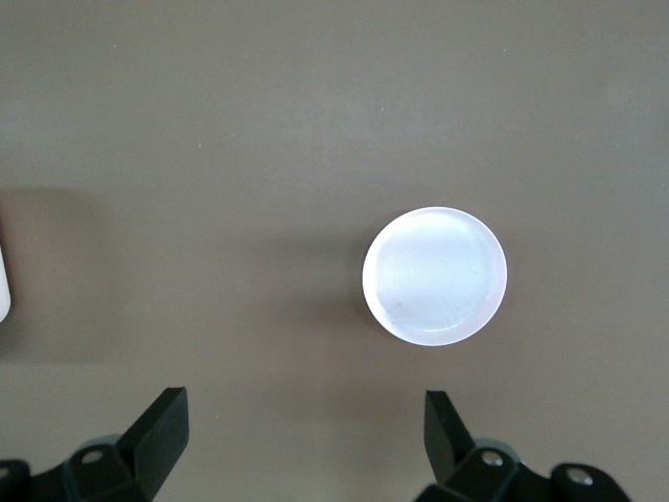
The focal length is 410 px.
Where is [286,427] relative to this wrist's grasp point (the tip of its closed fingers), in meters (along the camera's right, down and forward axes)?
(-0.063, 0.198, 0.431)

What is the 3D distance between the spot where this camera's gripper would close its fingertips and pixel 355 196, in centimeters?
39.0

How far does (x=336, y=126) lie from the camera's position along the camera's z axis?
0.513 m

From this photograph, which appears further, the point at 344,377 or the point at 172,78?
the point at 344,377

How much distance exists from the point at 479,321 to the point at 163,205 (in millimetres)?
451

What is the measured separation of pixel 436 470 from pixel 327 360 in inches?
17.70

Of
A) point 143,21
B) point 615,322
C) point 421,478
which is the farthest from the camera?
point 421,478

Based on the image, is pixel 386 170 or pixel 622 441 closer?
pixel 386 170

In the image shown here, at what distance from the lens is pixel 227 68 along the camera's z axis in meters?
0.508

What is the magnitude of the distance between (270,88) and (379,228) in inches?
8.93

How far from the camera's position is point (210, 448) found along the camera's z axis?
1.997 ft

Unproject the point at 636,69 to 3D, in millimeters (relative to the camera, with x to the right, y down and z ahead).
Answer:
(359, -220, 481)

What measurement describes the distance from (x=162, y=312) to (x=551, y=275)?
21.12 inches

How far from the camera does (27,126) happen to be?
0.536 metres

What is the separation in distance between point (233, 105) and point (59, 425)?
21.75 inches

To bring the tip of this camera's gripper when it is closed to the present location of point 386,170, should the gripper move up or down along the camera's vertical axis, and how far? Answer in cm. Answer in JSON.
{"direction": "up", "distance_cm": 16.5}

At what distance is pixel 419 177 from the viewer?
20.43 inches

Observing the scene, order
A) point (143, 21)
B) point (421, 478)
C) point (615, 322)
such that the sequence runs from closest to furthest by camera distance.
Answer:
1. point (143, 21)
2. point (615, 322)
3. point (421, 478)

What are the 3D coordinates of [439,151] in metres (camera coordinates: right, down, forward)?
(0.130, -0.129, 0.512)

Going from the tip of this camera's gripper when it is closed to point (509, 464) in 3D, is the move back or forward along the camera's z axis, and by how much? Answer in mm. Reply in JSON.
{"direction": "back", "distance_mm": 62}

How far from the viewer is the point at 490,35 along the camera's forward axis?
0.484 meters

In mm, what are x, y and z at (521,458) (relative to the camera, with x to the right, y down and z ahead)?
(267, 299, 582)

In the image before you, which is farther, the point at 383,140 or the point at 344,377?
the point at 344,377

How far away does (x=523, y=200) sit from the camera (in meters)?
0.517

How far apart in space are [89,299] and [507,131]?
61.4 centimetres

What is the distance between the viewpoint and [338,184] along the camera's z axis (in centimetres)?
52.7

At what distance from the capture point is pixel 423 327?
0.547 meters
